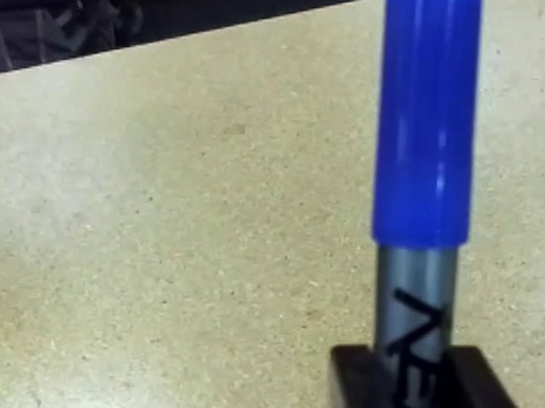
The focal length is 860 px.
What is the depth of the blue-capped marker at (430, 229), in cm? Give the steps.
Actual span ≈ 1.8 cm
Edge pixels: (372, 226), (467, 232)
Apparent span = sqrt((467 - 372)^2 + (232 - 226)^2) = 95 px
Distance = focal length * actual span / apparent span = 860 * 1.8 / 95 = 16.3 cm
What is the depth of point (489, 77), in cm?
53.5
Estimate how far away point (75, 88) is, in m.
0.561
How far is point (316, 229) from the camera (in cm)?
47.1
